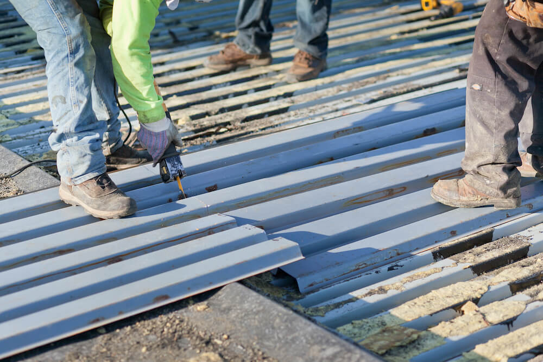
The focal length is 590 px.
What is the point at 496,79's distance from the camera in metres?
2.29

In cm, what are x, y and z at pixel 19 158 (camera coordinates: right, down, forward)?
(-131, -12, 309)

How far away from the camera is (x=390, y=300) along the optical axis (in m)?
2.00

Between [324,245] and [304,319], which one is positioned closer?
[304,319]

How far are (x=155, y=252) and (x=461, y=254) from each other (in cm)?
115

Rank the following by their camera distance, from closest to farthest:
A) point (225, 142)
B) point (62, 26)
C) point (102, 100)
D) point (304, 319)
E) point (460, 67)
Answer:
1. point (304, 319)
2. point (62, 26)
3. point (102, 100)
4. point (225, 142)
5. point (460, 67)

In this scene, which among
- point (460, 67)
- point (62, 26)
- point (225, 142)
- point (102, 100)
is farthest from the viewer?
point (460, 67)

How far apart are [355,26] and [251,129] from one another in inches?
93.5

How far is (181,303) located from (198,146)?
155 centimetres

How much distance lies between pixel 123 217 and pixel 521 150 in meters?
1.89

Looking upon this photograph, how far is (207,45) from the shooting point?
5086 millimetres

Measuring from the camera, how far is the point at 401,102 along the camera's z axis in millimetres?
3549

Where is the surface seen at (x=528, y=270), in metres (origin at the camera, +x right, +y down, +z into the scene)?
(0.92, 0.32, 2.14)

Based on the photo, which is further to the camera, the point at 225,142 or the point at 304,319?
the point at 225,142

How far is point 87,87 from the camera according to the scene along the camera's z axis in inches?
93.4

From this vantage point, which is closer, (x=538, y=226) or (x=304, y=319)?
(x=304, y=319)

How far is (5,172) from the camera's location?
9.73 feet

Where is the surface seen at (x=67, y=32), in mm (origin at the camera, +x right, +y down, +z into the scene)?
(-782, -571, 2279)

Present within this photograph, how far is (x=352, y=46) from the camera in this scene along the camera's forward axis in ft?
16.2

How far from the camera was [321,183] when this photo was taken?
8.98ft

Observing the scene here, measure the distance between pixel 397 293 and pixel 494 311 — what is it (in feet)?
1.02

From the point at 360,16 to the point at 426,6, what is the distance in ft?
2.06

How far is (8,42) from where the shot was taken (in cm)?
527
